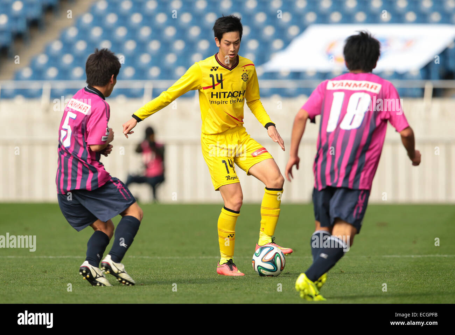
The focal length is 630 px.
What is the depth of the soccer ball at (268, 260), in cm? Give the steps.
Opposite edges: (252, 260), (285, 260)
Physical size ≈ 25.4 cm
Size in the image = 285 − 252 = 33 px
Distance from the camera = focal length × physical size / size in the image = 630 × 25.4 / 33 = 484.9 cm
